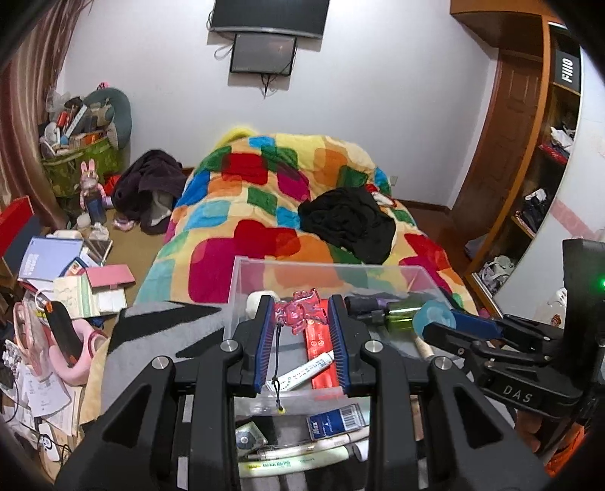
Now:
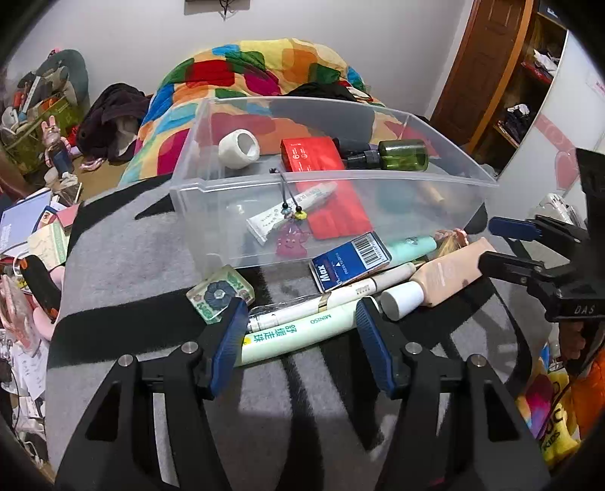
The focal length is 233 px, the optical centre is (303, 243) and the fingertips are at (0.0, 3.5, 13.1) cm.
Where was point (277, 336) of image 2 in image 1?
[277, 465]
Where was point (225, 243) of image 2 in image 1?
[249, 399]
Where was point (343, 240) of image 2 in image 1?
[334, 405]
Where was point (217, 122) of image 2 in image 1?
[246, 271]
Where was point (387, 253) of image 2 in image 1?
[362, 421]
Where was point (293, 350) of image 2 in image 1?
[287, 473]
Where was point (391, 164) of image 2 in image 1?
[393, 324]
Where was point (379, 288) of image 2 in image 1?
[352, 440]
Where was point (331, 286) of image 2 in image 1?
[319, 437]
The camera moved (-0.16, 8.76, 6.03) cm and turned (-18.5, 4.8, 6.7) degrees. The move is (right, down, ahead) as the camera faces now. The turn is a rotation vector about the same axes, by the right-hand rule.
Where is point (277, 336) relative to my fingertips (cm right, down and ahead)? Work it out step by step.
In image 1: (277, 465)
Lens distortion: too large to triangulate
Estimated depth ~ 11.1 cm
Right of the camera ~ -1.3 cm
Down from the camera ~ 4.7 cm
From the fingertips = (right, down, depth) - fingertips = (-1.3, 4.7, 11.1) - (0.0, 3.5, 13.1) = (-1.3, 1.2, -2.0) cm
Would the fingertips close on that exact spot? yes
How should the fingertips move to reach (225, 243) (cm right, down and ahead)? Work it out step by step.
In image 1: (249, 399)
Lens distortion: too large to triangulate
Estimated depth ~ 12.6 cm
Right of the camera ~ -4.4 cm
Down from the camera ~ 0.0 cm
From the fingertips = (right, down, depth) - fingertips = (-4.4, 0.0, 12.6) - (0.0, 3.5, 13.1) = (-4.4, -3.5, -0.5) cm
Would the fingertips close on that exact spot? no
